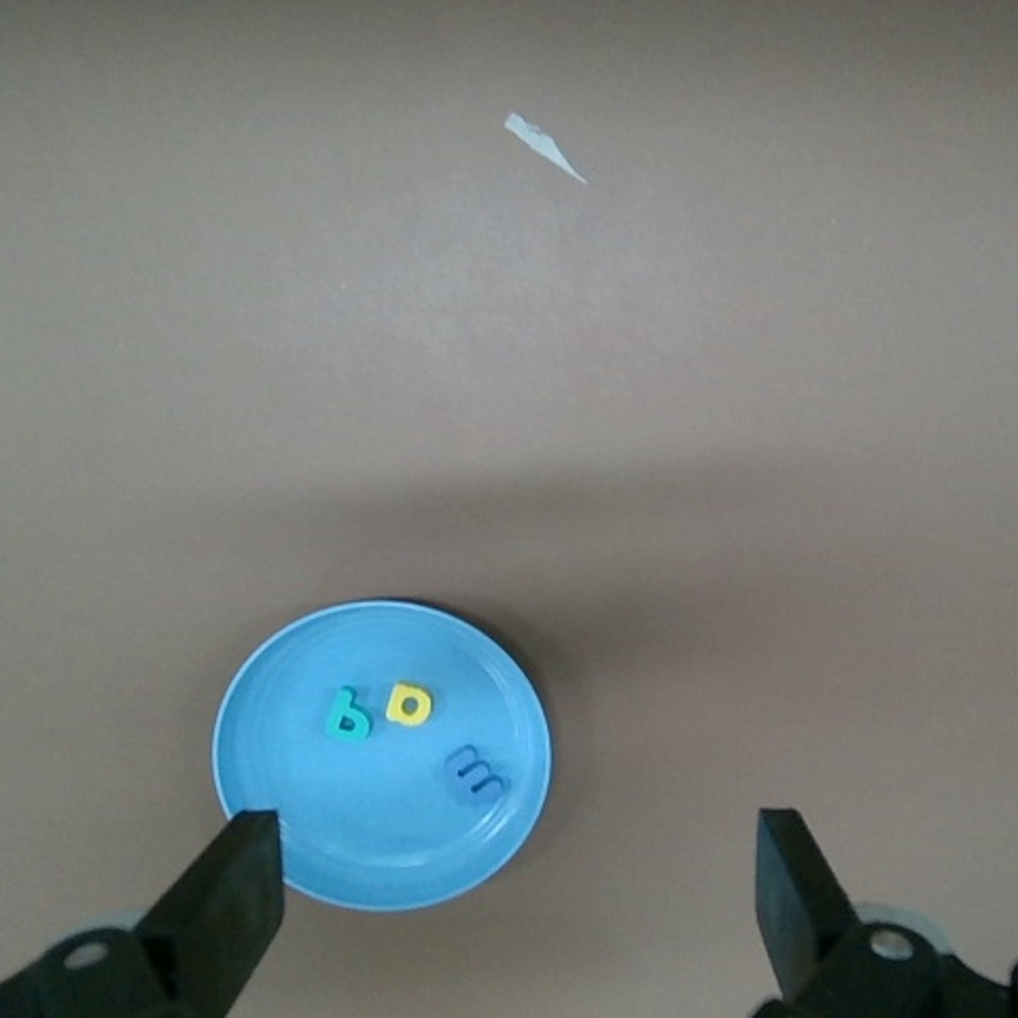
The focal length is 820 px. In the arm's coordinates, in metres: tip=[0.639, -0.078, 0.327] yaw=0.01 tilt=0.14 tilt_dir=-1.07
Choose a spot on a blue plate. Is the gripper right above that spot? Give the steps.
Blue plate: pixel (380, 722)
Spot straight below the gripper: (519, 508)
Gap right in the image ≈ -0.088 m
Gap up in the image ≈ -0.129 m
Image right, in the arm's axes = (cos(yaw), sin(yaw)) = (cos(0.01), sin(0.01)) = (1.000, 0.010)
Image up, in the arm's axes = (-sin(yaw), cos(yaw)) = (-0.010, 1.000)
Move = gap right × image right + gap up × image up = -0.088 × (1.000, 0.010) + (-0.129) × (-0.010, 1.000) = (-0.087, -0.130) m
Goal = tip + move = (0.639, -0.078) + (-0.087, -0.130) = (0.552, -0.208) m
Length of the move = √((-0.087)² + (-0.130)²) = 0.156 m
Lined up (within 0.02 m)? 0.156 ≥ 0.02, so no
